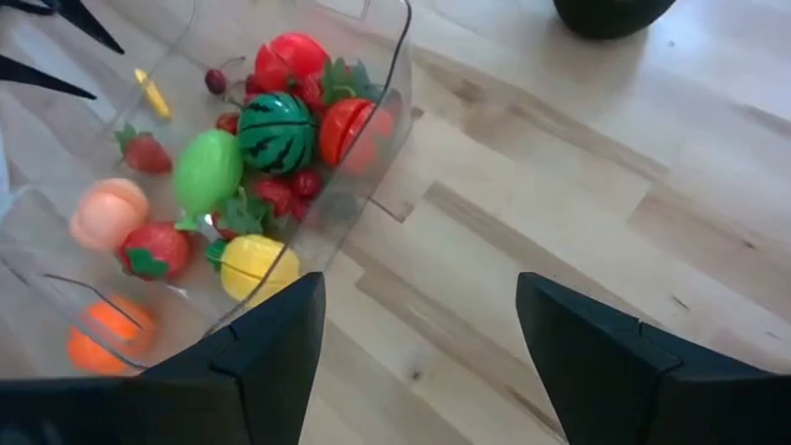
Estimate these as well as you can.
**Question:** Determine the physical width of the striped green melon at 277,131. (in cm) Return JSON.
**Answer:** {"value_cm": 6}

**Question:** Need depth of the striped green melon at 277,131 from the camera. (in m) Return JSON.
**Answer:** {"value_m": 0.28}

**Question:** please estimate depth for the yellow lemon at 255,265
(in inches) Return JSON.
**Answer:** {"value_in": 10}

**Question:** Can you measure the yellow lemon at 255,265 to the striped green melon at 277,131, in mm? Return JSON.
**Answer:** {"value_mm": 95}

